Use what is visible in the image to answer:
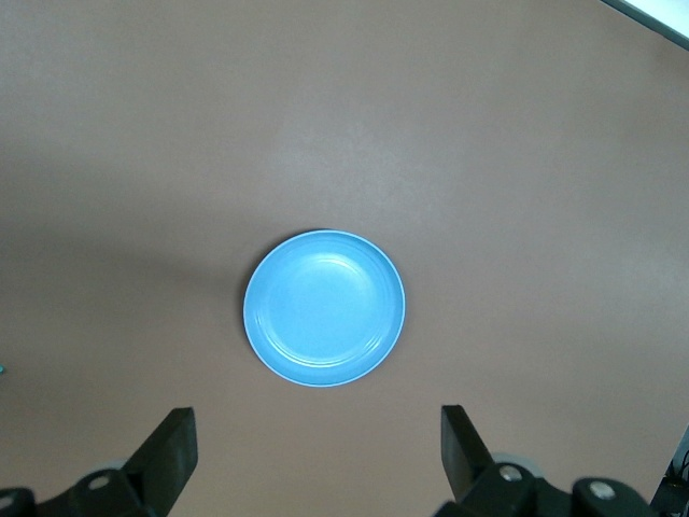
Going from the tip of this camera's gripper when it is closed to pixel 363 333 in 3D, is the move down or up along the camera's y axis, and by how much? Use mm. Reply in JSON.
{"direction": "down", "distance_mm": 34}

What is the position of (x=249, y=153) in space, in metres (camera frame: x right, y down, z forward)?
(-0.113, -0.124, 0.482)

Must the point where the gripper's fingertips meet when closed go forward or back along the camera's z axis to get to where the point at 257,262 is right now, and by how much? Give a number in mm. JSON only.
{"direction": "forward", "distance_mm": 340}

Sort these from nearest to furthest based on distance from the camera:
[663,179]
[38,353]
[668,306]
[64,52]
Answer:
[64,52] < [38,353] < [663,179] < [668,306]

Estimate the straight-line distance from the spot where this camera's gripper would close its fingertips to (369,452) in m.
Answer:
0.463

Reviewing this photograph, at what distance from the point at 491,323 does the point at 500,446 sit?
0.193 metres

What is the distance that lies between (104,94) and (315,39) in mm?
239

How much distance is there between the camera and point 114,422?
1.662ft

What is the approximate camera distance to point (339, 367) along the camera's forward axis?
0.530 m

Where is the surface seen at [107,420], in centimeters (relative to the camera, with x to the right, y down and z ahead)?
(-29.3, 19.6, 50.4)

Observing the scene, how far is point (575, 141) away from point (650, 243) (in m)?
0.198

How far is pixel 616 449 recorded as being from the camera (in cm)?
65.4

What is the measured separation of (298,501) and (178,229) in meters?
0.398

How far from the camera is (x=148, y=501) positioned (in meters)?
0.114

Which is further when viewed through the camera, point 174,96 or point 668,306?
point 668,306

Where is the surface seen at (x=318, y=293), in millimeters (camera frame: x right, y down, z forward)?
(-35, 41, 517)

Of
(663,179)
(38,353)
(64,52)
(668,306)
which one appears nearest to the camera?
(64,52)

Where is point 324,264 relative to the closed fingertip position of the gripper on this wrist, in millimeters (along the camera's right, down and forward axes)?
(-16, -55, 348)

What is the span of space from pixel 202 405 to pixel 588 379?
1.816 ft

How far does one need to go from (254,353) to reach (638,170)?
0.581 metres

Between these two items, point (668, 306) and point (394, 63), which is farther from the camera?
point (668, 306)

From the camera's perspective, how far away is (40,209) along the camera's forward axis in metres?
0.452

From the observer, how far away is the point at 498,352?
1.923ft

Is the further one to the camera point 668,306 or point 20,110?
point 668,306

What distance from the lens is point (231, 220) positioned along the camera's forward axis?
49.1 cm

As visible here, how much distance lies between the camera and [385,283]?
0.523 metres

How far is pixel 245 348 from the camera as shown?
0.520 meters
